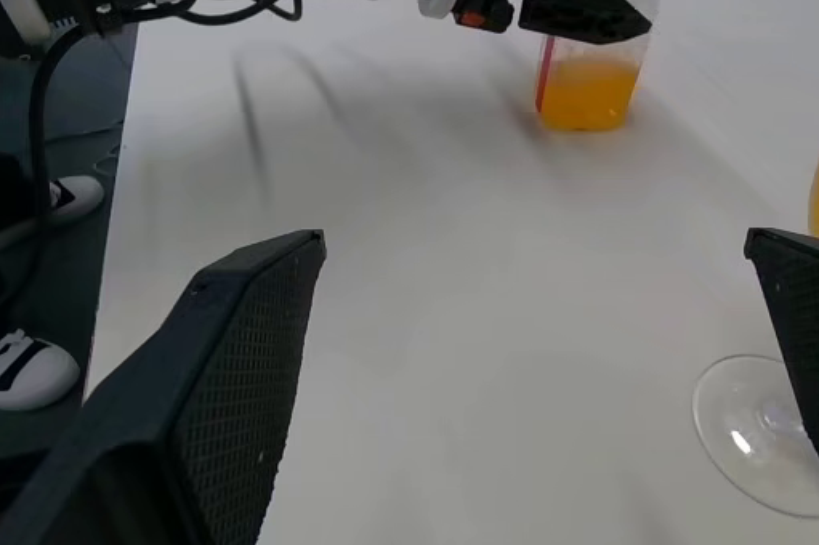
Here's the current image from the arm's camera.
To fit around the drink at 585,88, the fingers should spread 6 centimeters.
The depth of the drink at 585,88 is 38 centimeters.
